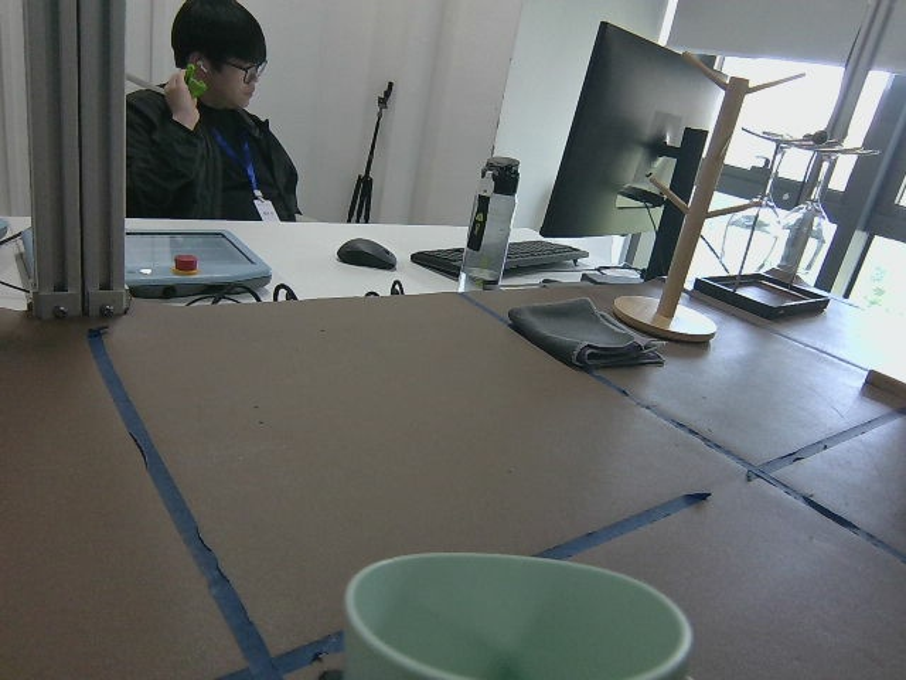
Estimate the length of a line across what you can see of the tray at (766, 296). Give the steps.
True size ≈ 17.6 cm
Edge pixels: (704, 278), (814, 311)
Size in the image = sqrt((814 - 704)^2 + (311 - 278)^2) = 115 px
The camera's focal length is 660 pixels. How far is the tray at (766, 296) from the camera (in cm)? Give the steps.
Depth = focal length * true size / size in the image = 660 * 17.6 / 115 = 101.0 cm
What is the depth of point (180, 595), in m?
0.296
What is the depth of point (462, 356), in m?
0.617
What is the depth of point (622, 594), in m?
0.169
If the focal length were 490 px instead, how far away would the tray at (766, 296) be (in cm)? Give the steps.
Depth = focal length * true size / size in the image = 490 * 17.6 / 115 = 75.0 cm
